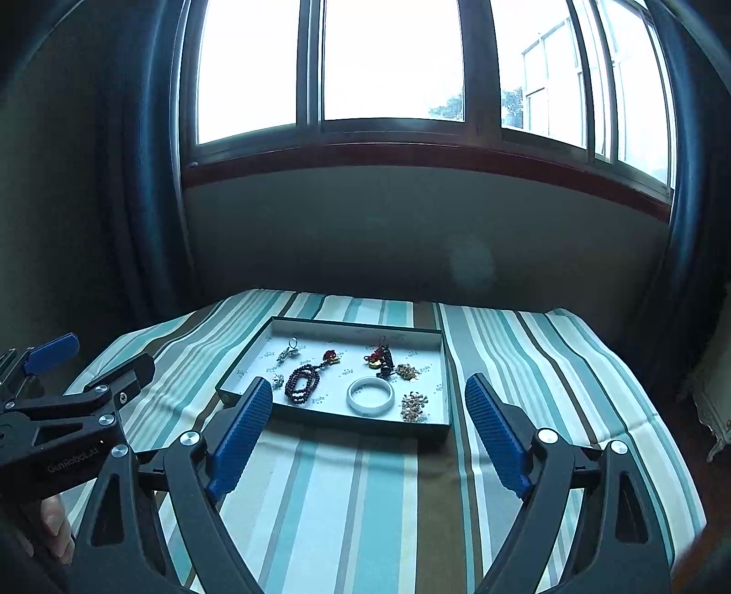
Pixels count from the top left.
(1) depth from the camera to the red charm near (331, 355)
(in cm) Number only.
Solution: 45.8
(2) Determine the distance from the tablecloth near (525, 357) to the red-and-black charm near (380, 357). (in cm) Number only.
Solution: 27.8
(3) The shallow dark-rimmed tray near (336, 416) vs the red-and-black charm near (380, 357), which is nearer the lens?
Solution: shallow dark-rimmed tray
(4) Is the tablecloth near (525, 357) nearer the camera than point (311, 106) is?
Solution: yes
